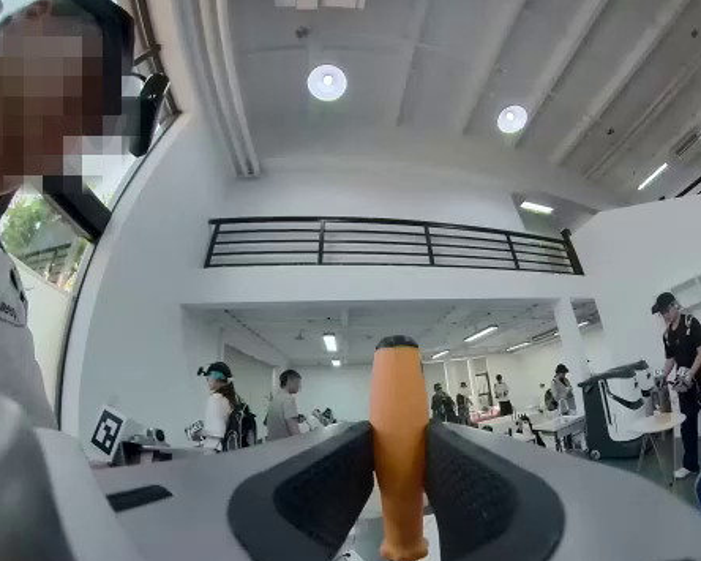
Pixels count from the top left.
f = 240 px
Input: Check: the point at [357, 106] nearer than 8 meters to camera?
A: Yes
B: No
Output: A
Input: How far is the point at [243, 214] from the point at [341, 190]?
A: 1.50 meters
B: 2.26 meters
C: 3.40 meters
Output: A
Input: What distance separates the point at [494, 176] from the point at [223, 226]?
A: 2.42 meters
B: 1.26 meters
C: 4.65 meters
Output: C
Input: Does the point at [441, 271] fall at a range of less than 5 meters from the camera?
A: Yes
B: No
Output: A
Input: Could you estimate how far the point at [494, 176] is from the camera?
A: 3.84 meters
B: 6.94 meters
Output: A
